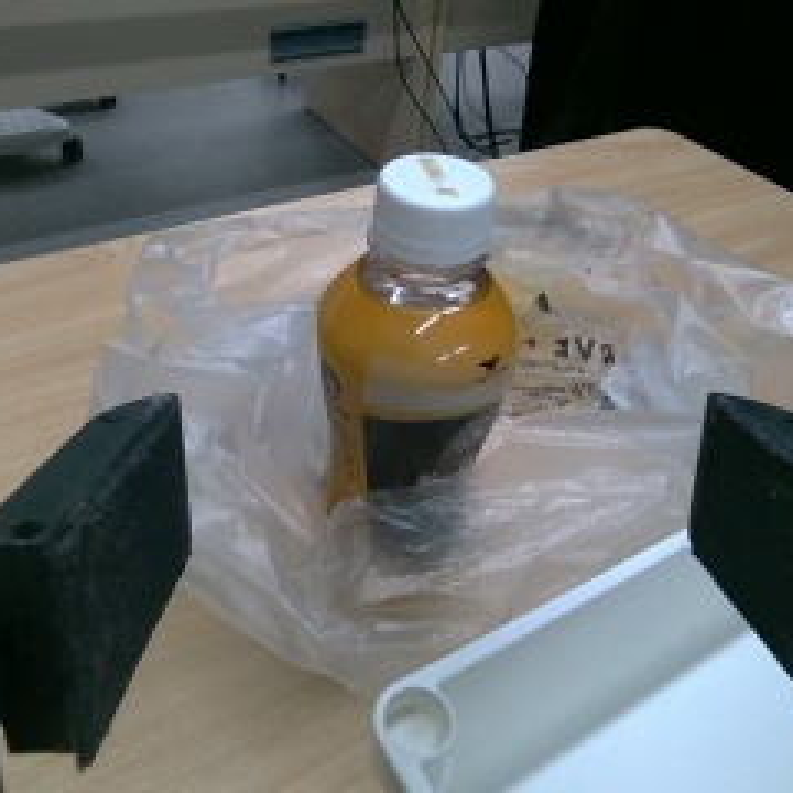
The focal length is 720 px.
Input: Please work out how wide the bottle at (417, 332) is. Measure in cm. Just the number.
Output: 5.4
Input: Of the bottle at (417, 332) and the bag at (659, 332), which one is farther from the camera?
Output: bag
